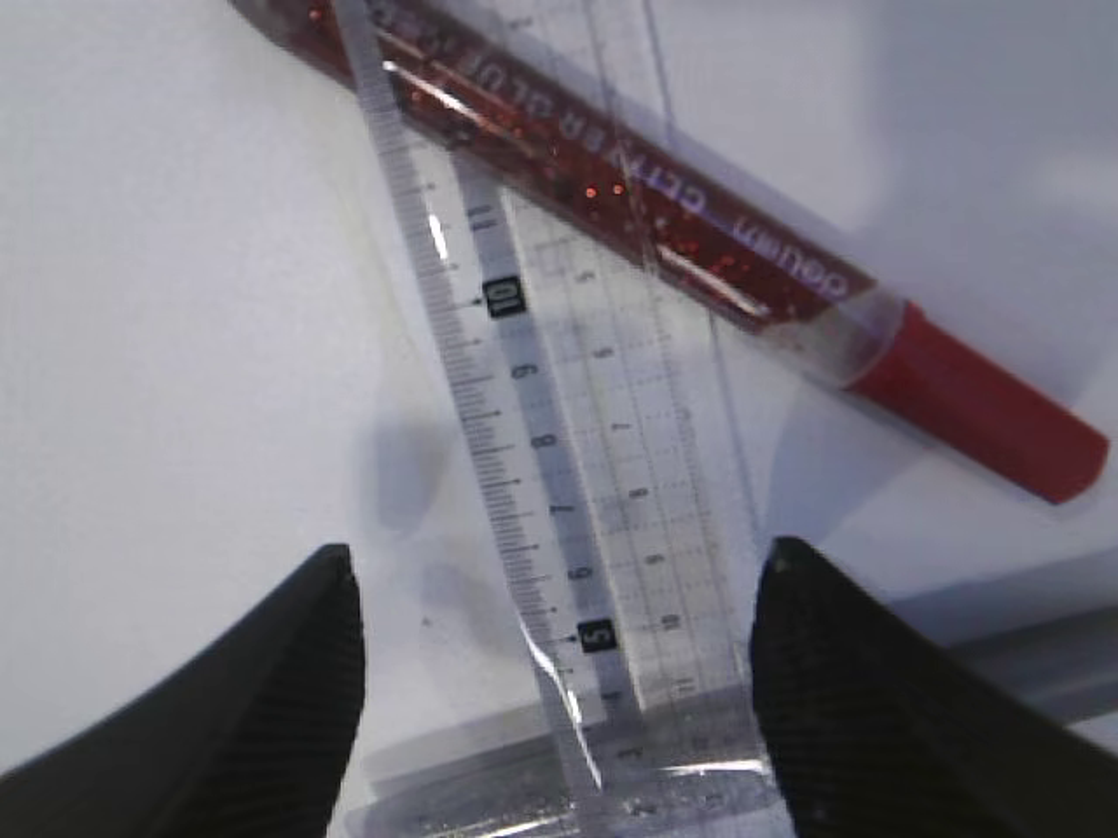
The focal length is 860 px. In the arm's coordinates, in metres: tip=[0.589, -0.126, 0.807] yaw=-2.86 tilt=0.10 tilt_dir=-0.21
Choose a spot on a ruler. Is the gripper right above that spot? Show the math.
Ruler: at (580, 365)
Spot straight below the gripper: (554, 566)
Offset right in the picture ≈ 0.004 m
Offset up in the picture ≈ 0.030 m
Picture right, in the arm's axes = (cos(yaw), sin(yaw)) = (cos(-2.86), sin(-2.86)) = (-0.961, -0.278)
Picture up, in the arm's axes = (-sin(yaw), cos(yaw)) = (0.278, -0.961)
Move = offset right × picture right + offset up × picture up = 0.004 × (-0.961, -0.278) + 0.030 × (0.278, -0.961) = (0.004, -0.030) m
Target = tip + move = (0.589, -0.126) + (0.004, -0.030) = (0.593, -0.156) m
Length of the move = √(0.004² + (-0.030)²) = 0.030 m
Lined up (within 0.02 m)? 0.030 ≥ 0.02, so no
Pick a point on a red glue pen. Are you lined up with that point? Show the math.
Red glue pen: at (860, 339)
Spot straight below the gripper: (554, 566)
Offset right in the picture ≈ 0.039 m
Offset up in the picture ≈ 0.034 m
Picture right, in the arm's axes = (cos(yaw), sin(yaw)) = (cos(-2.86), sin(-2.86)) = (-0.961, -0.278)
Picture up, in the arm's axes = (-sin(yaw), cos(yaw)) = (0.278, -0.961)
Move = offset right × picture right + offset up × picture up = 0.039 × (-0.961, -0.278) + 0.034 × (0.278, -0.961) = (-0.028, -0.044) m
Target = tip + move = (0.589, -0.126) + (-0.028, -0.044) = (0.561, -0.170) m
Length of the move = √((-0.028)² + (-0.044)²) = 0.052 m
Lined up (within 0.02 m)? 0.052 ≥ 0.02, so no
